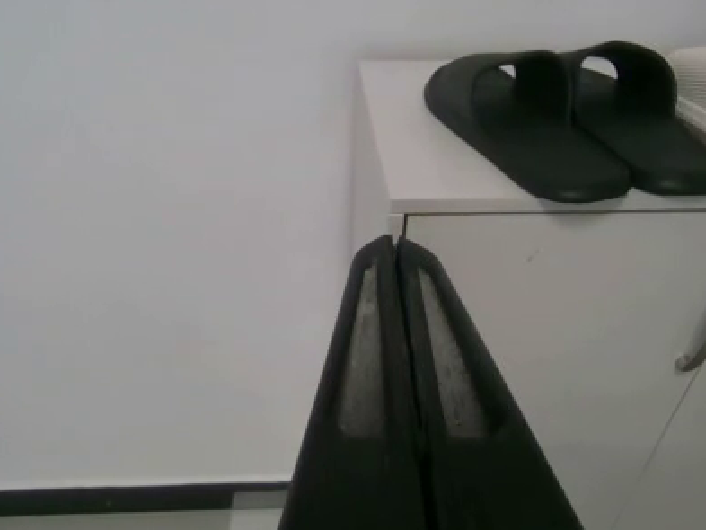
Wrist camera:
Q: Depth of the surface at (26, 496) from the viewer?
A) 74cm
B) 35cm
C) 51cm
D) 24cm
A: A)
Q: How far is the surface at (586, 42) from where the picture was taken?
A) 104cm
B) 49cm
A: B)
Q: What depth does the camera see the surface at (609, 318) at?
A) 34cm
B) 7cm
C) 12cm
D) 20cm
A: A)
Q: Please tell me the depth of the surface at (543, 408) as seen from the camera.
A) 73cm
B) 21cm
C) 39cm
A: C)
Q: Please report the distance between the lens and the surface at (591, 511).
A) 104cm
B) 49cm
A: B)
